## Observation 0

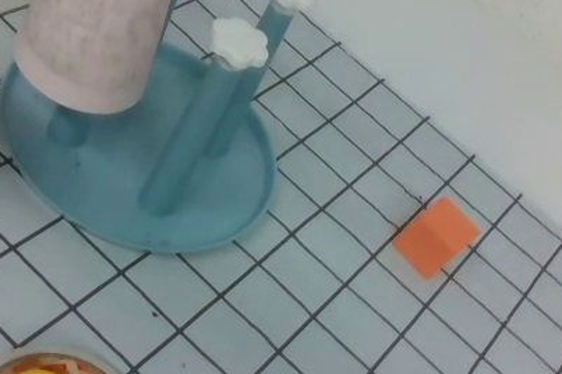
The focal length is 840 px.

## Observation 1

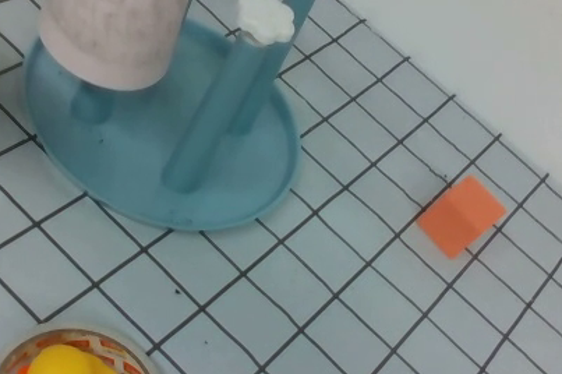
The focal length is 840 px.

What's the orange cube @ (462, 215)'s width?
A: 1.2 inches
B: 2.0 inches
B
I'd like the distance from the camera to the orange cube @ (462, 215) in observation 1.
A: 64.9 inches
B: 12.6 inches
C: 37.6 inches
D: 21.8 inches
D
